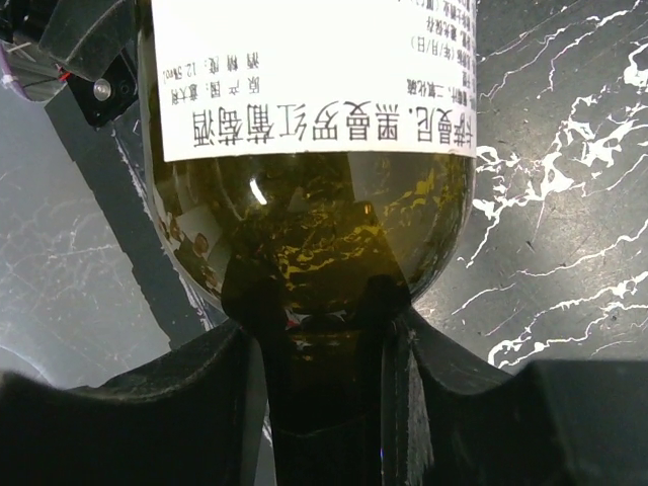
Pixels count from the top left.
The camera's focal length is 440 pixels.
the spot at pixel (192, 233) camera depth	8.7 cm.
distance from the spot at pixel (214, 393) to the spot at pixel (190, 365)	1.0 cm.
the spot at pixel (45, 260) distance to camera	48.6 cm.
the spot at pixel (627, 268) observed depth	29.2 cm.
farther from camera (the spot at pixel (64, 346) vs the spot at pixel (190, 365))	The spot at pixel (64, 346).
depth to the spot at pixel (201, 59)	7.6 cm.
